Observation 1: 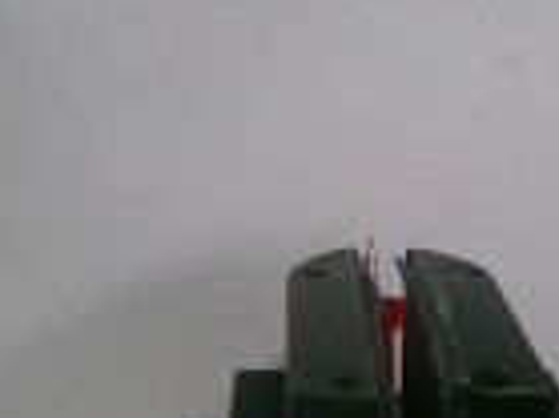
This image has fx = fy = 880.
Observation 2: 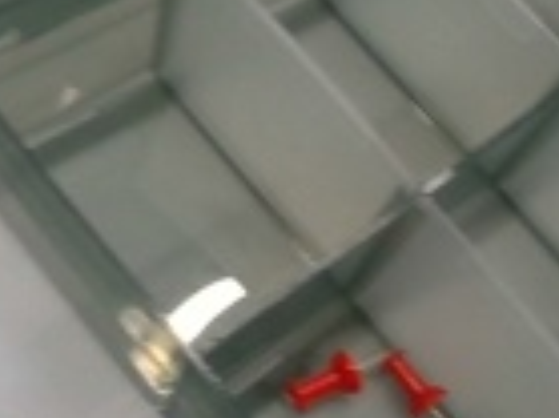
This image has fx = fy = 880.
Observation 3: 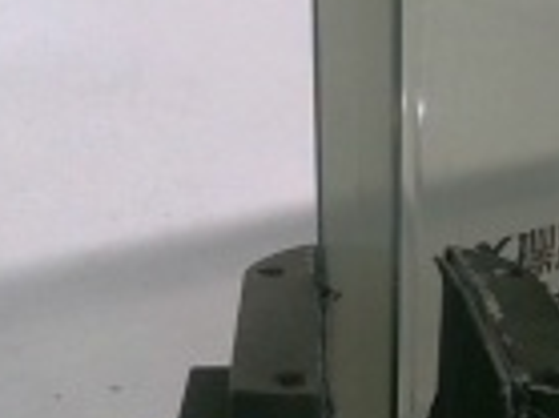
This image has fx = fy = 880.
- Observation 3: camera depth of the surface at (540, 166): 14 centimetres
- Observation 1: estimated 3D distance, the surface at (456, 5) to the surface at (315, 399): 8 centimetres
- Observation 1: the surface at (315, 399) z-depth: 8 centimetres
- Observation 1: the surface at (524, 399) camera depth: 7 centimetres
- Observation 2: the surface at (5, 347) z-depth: 16 centimetres
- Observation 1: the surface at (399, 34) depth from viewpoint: 13 centimetres
